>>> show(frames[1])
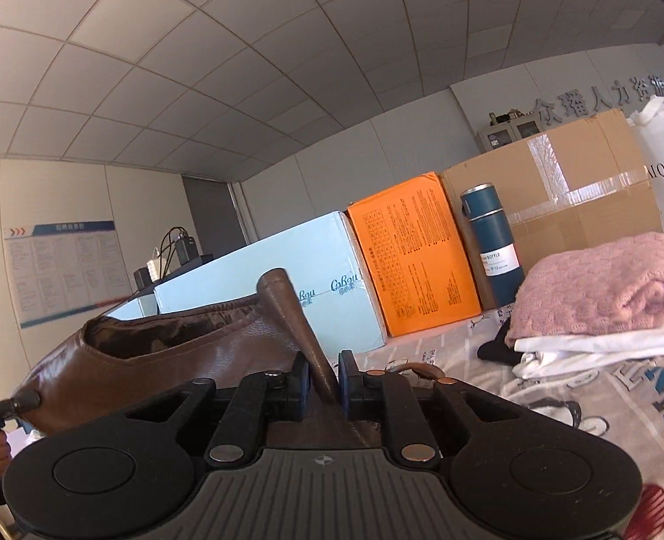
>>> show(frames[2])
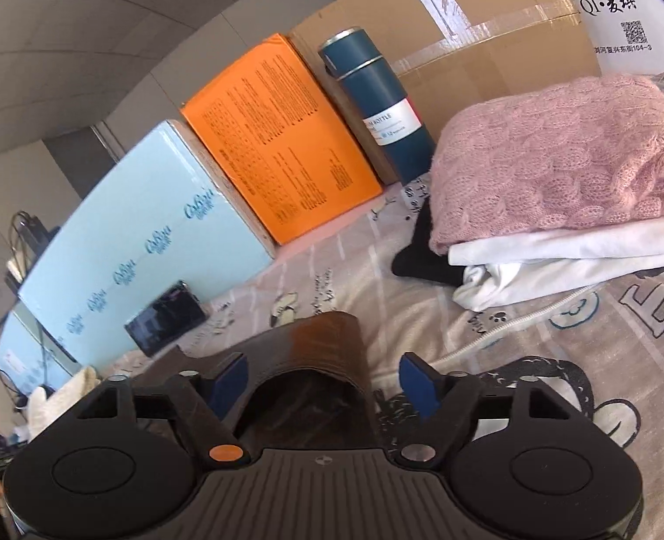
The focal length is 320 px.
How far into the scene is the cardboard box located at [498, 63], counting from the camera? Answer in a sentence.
The camera sees the cardboard box located at [498, 63] at a depth of 0.339 meters.

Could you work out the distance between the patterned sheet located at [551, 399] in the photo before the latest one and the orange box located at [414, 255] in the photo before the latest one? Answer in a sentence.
The estimated distance from the orange box located at [414, 255] in the photo before the latest one to the patterned sheet located at [551, 399] in the photo before the latest one is 0.431 meters.

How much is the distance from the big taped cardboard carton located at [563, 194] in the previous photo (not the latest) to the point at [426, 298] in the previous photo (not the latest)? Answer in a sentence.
The real-world distance between the big taped cardboard carton located at [563, 194] in the previous photo (not the latest) and the point at [426, 298] in the previous photo (not the latest) is approximately 0.341 meters.

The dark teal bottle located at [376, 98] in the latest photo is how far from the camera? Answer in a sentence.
The depth of the dark teal bottle located at [376, 98] in the latest photo is 0.340 meters.

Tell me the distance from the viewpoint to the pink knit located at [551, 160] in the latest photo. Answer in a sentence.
The photo places the pink knit located at [551, 160] in the latest photo at a depth of 0.165 meters.

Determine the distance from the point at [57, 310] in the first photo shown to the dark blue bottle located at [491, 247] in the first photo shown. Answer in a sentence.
A string stretched from the point at [57, 310] in the first photo shown to the dark blue bottle located at [491, 247] in the first photo shown would measure 2.730 meters.

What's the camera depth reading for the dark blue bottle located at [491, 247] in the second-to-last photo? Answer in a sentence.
Measured from the camera, the dark blue bottle located at [491, 247] in the second-to-last photo is 0.487 meters away.

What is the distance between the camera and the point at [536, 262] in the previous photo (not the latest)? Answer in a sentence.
The point at [536, 262] in the previous photo (not the latest) is at a depth of 0.514 meters.

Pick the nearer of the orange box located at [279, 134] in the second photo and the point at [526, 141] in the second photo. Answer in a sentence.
Of the orange box located at [279, 134] in the second photo and the point at [526, 141] in the second photo, nearest the camera position is the point at [526, 141] in the second photo.

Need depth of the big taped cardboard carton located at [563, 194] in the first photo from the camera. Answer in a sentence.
Relative to the camera, the big taped cardboard carton located at [563, 194] in the first photo sits at a depth of 0.465 meters.

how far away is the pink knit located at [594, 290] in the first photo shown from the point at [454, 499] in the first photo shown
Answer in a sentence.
The estimated distance from the pink knit located at [594, 290] in the first photo shown to the point at [454, 499] in the first photo shown is 0.320 meters.

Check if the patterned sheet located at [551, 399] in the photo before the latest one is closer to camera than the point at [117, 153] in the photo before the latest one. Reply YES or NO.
YES

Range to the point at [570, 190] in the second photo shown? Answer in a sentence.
The point at [570, 190] in the second photo shown appears at a camera distance of 0.150 meters.

